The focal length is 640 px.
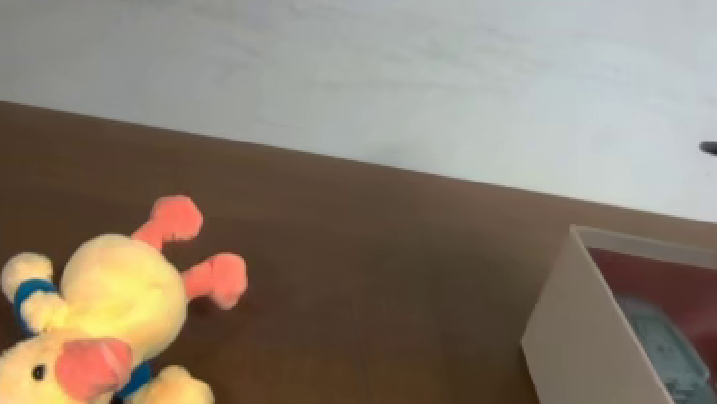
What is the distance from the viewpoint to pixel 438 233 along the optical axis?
20.88 inches

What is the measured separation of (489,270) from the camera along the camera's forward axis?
494 millimetres

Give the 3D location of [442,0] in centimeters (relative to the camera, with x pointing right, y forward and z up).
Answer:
(7.3, 57.2, 17.5)

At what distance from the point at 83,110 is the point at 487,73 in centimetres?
38.1

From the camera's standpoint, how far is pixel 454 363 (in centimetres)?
38.2

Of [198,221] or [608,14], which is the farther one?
[608,14]

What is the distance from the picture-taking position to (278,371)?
0.346 m

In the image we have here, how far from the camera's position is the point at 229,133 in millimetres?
619

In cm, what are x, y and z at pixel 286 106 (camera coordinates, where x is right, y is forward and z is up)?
(-6.8, 60.9, 8.9)

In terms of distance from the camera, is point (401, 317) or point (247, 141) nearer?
point (401, 317)

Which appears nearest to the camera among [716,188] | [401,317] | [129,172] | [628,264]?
[628,264]

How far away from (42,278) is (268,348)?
12.7 cm

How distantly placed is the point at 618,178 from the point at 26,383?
57.7 centimetres

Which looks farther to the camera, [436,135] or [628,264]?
[436,135]

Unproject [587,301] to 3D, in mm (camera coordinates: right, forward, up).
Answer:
(122, 335, -53)

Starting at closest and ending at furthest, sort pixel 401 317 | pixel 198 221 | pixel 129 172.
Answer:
pixel 198 221
pixel 401 317
pixel 129 172

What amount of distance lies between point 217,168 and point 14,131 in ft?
0.566

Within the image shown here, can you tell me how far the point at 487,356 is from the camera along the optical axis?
1.301ft

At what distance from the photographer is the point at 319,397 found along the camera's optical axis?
33.5cm

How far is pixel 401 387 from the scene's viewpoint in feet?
1.164

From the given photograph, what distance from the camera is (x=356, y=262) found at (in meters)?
0.464

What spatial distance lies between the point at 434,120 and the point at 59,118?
0.347 meters

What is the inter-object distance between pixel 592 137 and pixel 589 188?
56mm
